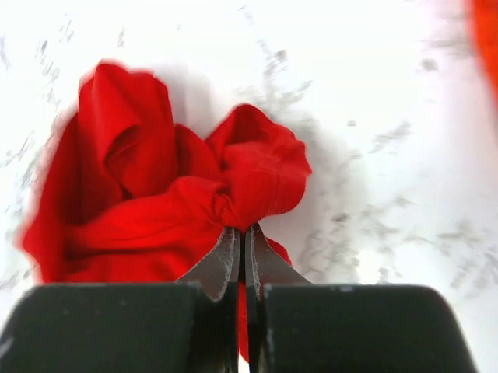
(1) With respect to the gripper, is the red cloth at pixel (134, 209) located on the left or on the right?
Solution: left
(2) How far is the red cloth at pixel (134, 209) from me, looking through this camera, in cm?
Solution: 18.0 centimeters
